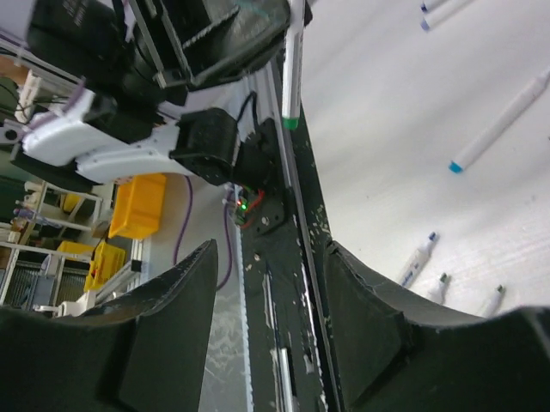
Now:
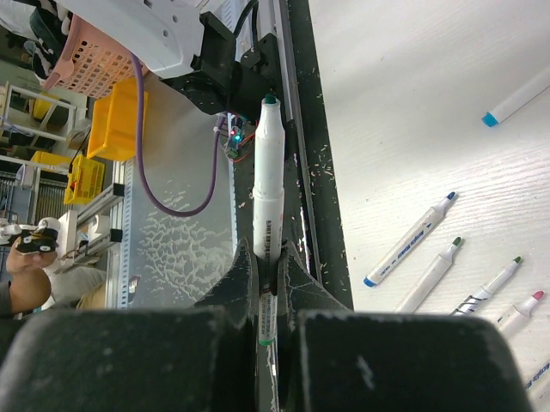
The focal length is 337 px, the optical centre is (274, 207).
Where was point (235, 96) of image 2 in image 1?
[238, 169]
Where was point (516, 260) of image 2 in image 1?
[499, 289]
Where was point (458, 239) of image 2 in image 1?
[444, 275]
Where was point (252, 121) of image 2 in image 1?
[255, 190]
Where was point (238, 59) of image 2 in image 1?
[243, 140]
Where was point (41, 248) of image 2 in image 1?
hidden
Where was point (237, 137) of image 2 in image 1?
[243, 206]
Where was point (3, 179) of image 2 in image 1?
[28, 270]
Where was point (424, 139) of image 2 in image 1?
[404, 190]
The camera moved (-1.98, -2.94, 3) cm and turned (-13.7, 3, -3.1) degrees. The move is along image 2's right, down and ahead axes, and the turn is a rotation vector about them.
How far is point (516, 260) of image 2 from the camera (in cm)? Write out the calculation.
In image 1: (499, 289)
Lens distortion: small
Corrected for the turn = (499, 289) rotated by (13.7, -3, 3.1) degrees = (465, 216)
Shift in x = 465 - 516 = -51 px
Pixels from centre = 465 - 274 = 191 px
Depth = (focal length * move right - pixels from centre * move ahead) / shift = (337 * (-1.98) - 191 * 3) / (-51) = (-667.26 - 573) / (-51) = -1240.26 / (-51) = 24.3 cm
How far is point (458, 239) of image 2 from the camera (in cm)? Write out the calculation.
In image 1: (444, 275)
Lens distortion: small
Corrected for the turn = (444, 275) rotated by (13.7, -3, 3.1) degrees = (417, 201)
Shift in x = 417 - 458 = -41 px
Pixels from centre = 417 - 274 = 143 px
Depth = (focal length * move right - pixels from centre * move ahead) / shift = (337 * (-1.98) - 143 * 3) / (-41) = (-667.26 - 429) / (-41) = -1096.26 / (-41) = 26.7 cm
